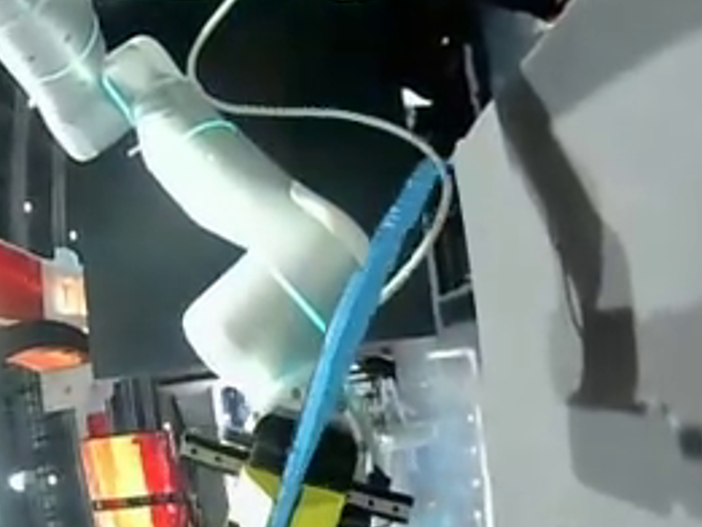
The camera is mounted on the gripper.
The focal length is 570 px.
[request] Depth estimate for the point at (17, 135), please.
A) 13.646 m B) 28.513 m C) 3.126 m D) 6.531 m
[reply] D) 6.531 m
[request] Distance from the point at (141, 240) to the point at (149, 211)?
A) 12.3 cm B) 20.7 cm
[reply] A) 12.3 cm
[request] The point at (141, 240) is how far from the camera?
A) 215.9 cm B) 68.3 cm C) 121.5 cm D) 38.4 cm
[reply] A) 215.9 cm
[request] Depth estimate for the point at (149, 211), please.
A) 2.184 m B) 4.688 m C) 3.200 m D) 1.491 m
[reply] A) 2.184 m
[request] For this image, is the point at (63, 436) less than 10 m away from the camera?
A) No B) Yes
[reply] B) Yes
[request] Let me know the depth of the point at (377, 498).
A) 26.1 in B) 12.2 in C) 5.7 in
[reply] B) 12.2 in
